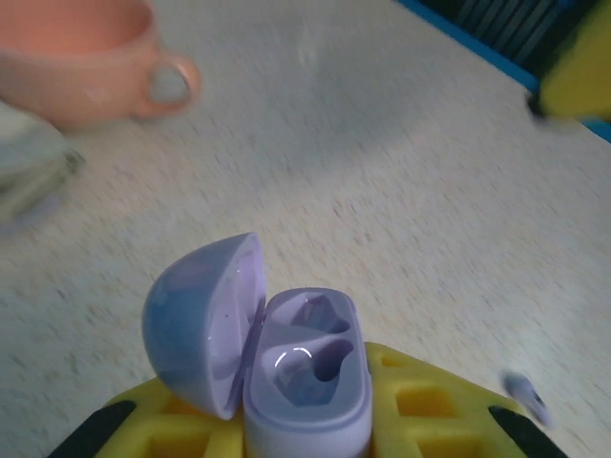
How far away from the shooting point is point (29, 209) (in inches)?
8.33

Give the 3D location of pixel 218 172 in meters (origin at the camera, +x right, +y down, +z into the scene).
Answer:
(-0.068, -0.044, 0.289)

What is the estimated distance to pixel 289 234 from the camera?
0.272 m

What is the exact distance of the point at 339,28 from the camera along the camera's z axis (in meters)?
0.473

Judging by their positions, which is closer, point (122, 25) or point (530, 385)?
point (530, 385)

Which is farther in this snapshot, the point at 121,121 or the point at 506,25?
the point at 506,25

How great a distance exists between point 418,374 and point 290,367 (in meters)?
0.024

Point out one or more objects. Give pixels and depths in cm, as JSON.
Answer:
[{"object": "lilac charging case", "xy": [305, 383], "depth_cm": 6.5}]

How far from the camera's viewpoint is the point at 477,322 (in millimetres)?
269

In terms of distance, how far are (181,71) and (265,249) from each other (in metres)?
0.131

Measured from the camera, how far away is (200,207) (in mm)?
266

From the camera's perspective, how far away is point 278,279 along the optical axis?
0.249 meters

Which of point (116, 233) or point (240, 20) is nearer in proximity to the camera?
point (116, 233)

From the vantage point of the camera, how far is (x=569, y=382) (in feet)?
0.847

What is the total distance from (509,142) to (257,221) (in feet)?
1.039

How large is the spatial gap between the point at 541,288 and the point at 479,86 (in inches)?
11.52

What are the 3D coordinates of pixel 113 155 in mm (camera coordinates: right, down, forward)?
(-142, -54, 273)

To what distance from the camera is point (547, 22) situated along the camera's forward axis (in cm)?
50.9
